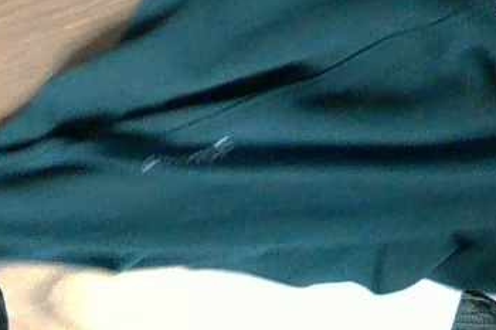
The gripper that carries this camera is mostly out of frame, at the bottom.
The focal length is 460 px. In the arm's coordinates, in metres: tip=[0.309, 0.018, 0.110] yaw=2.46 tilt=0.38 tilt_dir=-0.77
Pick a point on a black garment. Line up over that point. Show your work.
Black garment: pixel (316, 125)
Spot straight below the gripper: (324, 153)
Error right in the image ≈ -0.004 m
Error up in the image ≈ 0.011 m
Image right, in the arm's axes = (cos(yaw), sin(yaw)) = (cos(2.46), sin(2.46)) = (-0.777, 0.630)
Image up, in the arm's axes = (-sin(yaw), cos(yaw)) = (-0.630, -0.777)
Move = error right × image right + error up × image up = -0.004 × (-0.777, 0.630) + 0.011 × (-0.630, -0.777) = (-0.004, -0.011) m
New position = tip + move = (0.309, 0.018) + (-0.004, -0.011) = (0.305, 0.007) m
Length of the move = √((-0.004)² + (-0.011)²) = 0.012 m
Lined up to begin with (within 0.02 m)? 0.012 < 0.02, so yes
